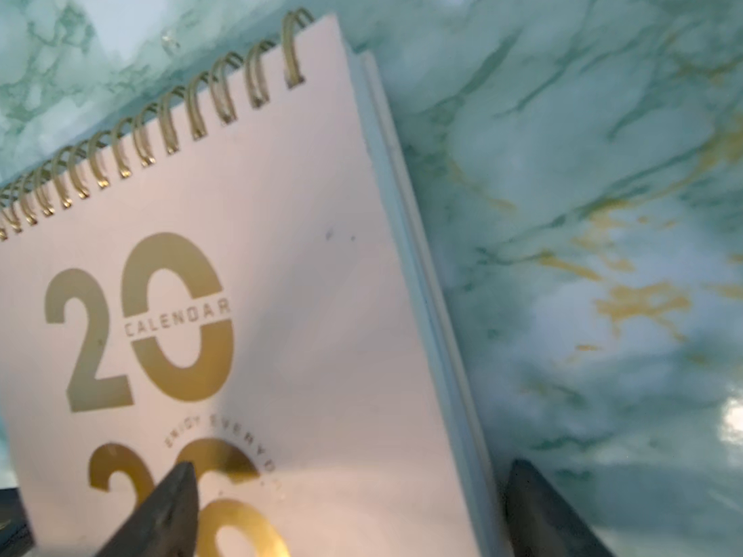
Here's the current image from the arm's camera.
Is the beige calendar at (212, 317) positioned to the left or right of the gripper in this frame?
Left
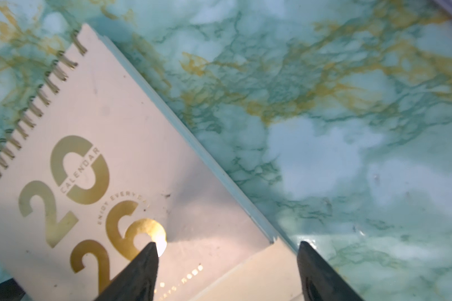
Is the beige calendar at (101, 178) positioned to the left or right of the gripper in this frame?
Left
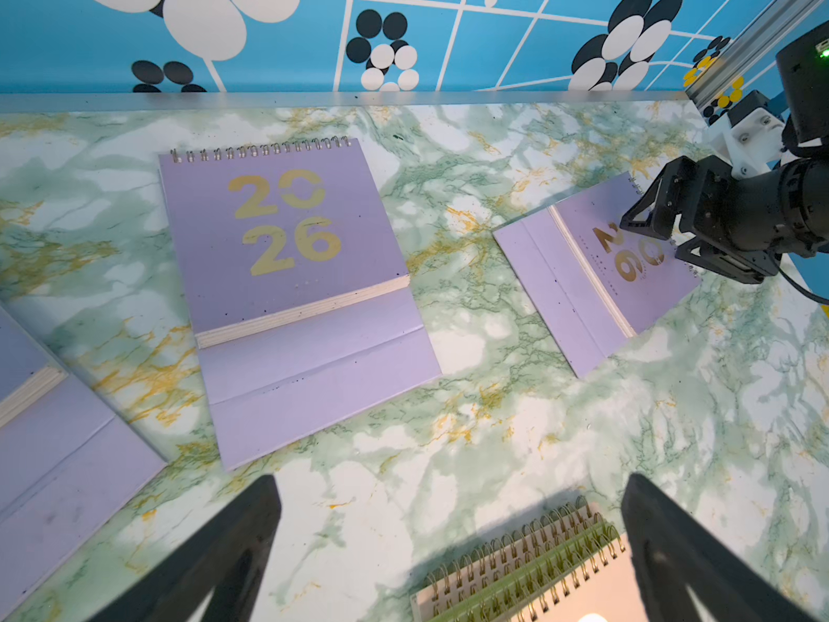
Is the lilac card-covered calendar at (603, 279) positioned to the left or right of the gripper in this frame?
Right
